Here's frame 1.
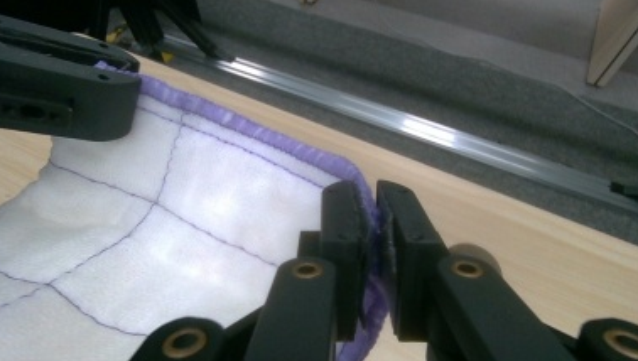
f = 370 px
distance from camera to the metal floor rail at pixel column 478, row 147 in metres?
1.139 metres
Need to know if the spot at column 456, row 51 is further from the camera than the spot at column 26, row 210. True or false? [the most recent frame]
True
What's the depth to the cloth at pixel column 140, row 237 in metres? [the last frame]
0.112 metres
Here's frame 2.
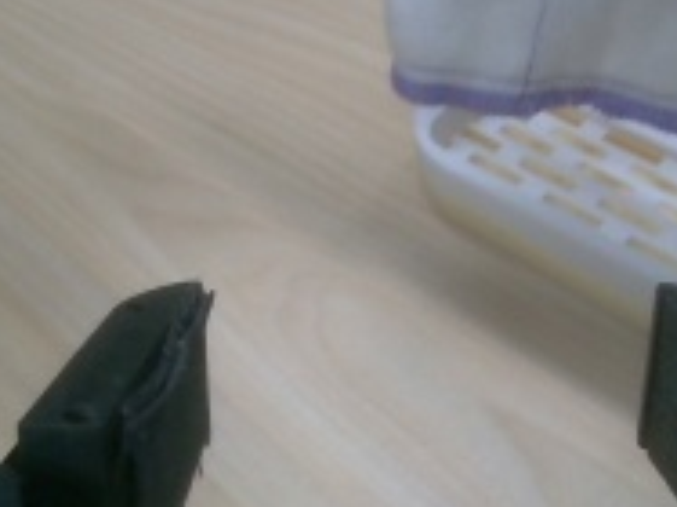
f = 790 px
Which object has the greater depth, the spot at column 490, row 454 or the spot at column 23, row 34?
The spot at column 23, row 34
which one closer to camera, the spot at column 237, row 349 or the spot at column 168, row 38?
The spot at column 237, row 349
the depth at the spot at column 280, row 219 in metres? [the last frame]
0.292 metres
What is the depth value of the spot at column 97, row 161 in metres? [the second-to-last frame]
0.121 metres
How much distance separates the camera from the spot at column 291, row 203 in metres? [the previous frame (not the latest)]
0.106 metres
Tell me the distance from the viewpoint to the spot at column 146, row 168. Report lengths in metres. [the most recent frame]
0.320 metres
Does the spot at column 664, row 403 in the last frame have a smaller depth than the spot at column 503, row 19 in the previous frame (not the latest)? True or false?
True
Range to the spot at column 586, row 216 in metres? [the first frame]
1.010 metres
